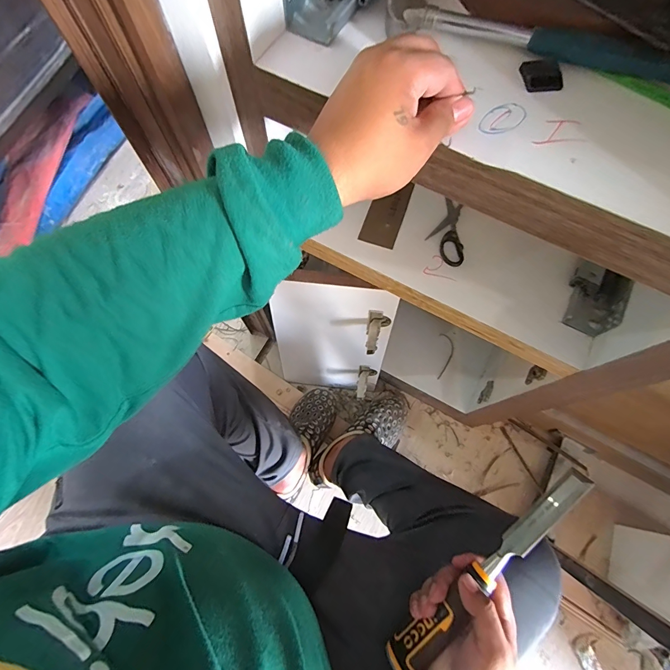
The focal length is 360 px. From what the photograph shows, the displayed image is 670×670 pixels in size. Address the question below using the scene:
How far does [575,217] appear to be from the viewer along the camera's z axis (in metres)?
0.272

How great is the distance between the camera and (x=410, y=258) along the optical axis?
494 millimetres

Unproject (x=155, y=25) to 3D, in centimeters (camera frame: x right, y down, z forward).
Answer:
(-13.8, -23.8, 28.0)

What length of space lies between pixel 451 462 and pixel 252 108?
0.828 m

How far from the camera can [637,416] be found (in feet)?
2.164

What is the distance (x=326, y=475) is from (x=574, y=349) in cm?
52.2

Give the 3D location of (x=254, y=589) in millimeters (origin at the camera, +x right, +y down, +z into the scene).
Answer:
(-68, 215, 309)

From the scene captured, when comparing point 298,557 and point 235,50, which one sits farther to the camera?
point 298,557

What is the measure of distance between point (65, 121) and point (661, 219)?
1.475 meters

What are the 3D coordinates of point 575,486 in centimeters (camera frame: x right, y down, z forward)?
(24.1, 15.2, 36.6)

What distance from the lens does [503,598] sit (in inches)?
14.22

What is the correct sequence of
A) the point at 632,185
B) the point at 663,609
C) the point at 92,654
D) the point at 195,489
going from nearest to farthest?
the point at 92,654 → the point at 632,185 → the point at 195,489 → the point at 663,609

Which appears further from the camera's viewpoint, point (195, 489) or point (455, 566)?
point (195, 489)

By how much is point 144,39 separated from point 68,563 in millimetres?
405

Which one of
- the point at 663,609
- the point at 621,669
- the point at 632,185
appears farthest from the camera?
the point at 621,669

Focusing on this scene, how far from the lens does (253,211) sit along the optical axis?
0.224 metres

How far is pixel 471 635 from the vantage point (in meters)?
0.339

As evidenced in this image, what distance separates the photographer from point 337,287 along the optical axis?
0.622 metres

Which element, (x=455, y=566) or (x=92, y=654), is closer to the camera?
(x=92, y=654)

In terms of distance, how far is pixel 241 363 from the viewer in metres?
0.930

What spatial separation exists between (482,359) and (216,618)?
2.439 feet

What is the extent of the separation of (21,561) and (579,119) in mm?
516

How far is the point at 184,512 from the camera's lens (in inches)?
16.86
